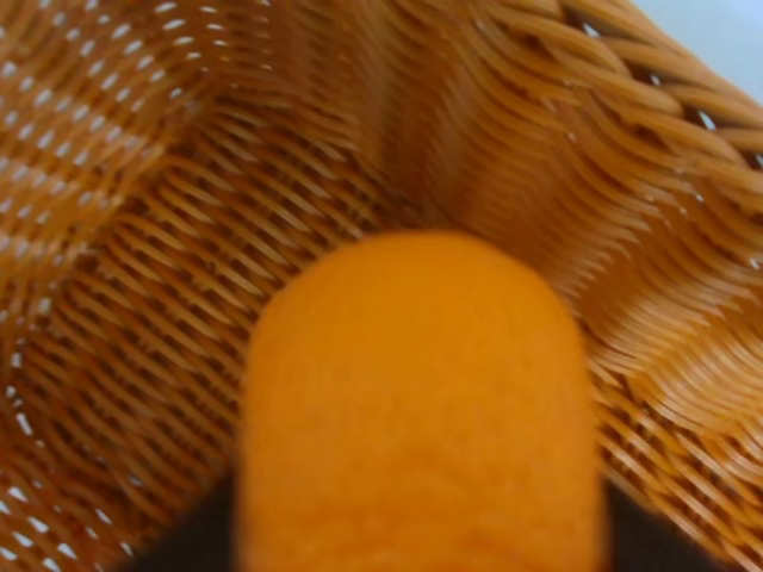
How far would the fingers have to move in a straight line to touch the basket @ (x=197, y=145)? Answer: ~11.8cm
